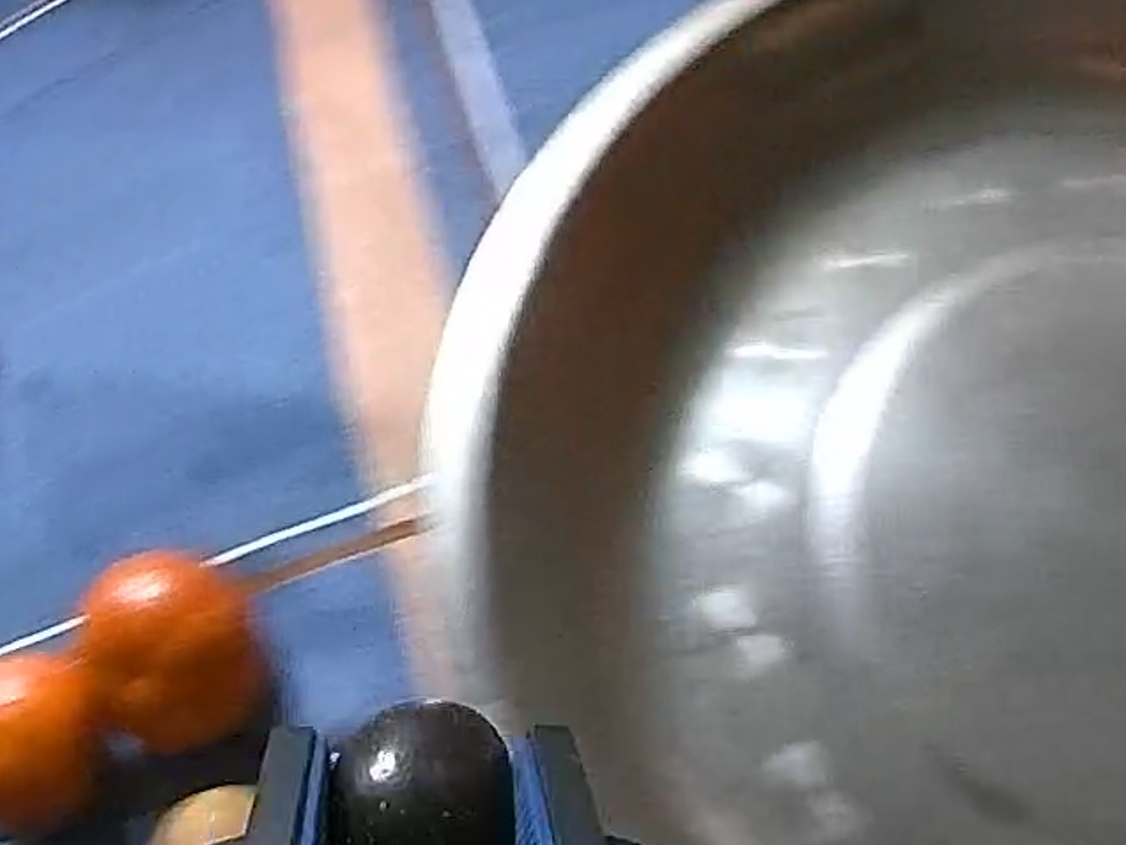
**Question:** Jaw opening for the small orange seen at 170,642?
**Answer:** 3.1 cm

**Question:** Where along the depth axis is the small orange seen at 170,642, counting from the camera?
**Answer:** 18.2 cm

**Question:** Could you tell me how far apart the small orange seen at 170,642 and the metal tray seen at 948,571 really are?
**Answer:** 13.2 cm

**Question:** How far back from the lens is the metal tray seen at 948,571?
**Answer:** 16.5 cm

